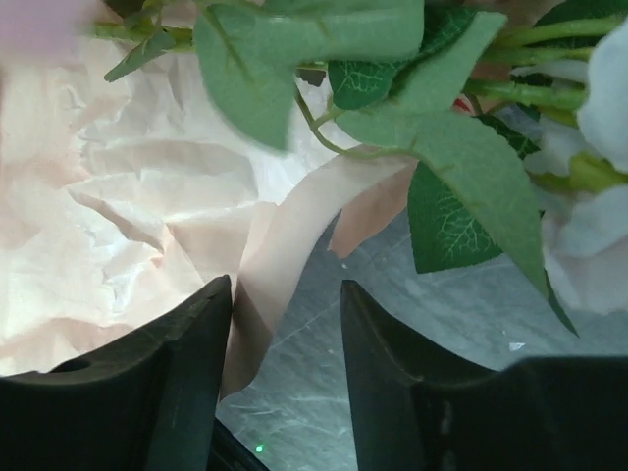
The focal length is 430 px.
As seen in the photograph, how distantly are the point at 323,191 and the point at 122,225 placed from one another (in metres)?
0.118

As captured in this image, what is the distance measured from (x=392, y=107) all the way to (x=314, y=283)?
0.125 metres

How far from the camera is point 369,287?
0.195 meters

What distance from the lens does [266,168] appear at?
17.2 cm

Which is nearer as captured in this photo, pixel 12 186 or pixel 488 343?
pixel 488 343

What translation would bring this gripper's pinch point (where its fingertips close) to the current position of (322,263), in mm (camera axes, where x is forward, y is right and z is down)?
(49, 14, -5)

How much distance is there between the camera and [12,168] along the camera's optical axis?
0.717 feet

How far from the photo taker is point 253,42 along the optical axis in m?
0.103

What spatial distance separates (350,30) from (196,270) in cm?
13.0

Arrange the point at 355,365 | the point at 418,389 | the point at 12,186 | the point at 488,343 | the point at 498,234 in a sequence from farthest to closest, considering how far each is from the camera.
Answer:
the point at 12,186 > the point at 488,343 > the point at 355,365 > the point at 498,234 > the point at 418,389

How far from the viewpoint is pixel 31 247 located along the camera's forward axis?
226 mm

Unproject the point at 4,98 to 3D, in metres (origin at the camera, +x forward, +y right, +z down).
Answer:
(0.202, -0.152, -0.067)

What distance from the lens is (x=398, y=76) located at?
0.091 meters

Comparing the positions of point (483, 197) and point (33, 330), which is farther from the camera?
point (33, 330)

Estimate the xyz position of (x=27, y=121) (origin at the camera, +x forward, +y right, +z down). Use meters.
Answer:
(0.202, -0.140, -0.056)

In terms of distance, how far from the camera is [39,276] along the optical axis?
228 millimetres

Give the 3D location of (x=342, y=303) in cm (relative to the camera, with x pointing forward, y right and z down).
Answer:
(13.9, 0.9, 2.2)

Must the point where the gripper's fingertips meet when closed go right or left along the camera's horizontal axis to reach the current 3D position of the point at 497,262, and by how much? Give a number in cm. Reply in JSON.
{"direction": "right", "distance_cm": 8.2}

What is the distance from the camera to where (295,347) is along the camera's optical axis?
0.233m

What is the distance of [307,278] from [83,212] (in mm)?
113

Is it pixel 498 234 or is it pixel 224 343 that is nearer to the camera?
pixel 498 234

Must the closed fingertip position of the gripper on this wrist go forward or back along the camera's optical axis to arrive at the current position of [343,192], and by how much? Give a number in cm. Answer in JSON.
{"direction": "back", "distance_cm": 2.6}

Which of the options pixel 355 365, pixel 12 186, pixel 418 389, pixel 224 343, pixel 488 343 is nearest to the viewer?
pixel 418 389

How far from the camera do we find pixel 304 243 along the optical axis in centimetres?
12.9

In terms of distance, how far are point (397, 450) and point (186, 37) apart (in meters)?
0.146

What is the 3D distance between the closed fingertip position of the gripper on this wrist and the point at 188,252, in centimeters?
6.1

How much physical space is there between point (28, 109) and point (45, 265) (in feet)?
0.268
